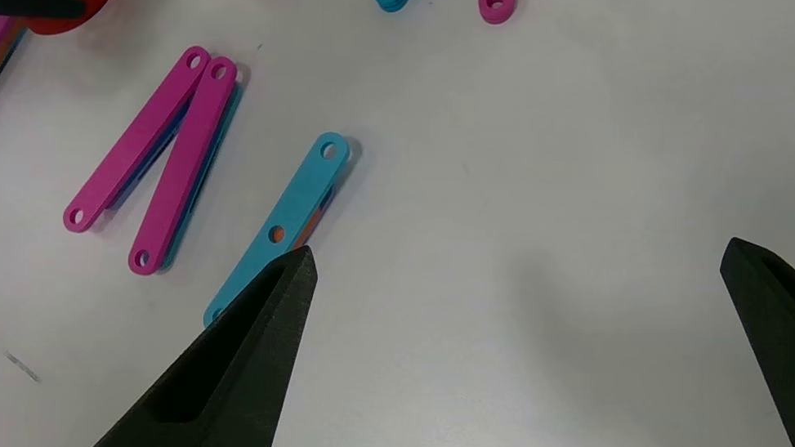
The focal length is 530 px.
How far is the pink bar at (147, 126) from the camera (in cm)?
30.4
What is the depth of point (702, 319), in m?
0.223
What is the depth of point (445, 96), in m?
0.273
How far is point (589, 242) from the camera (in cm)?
24.1
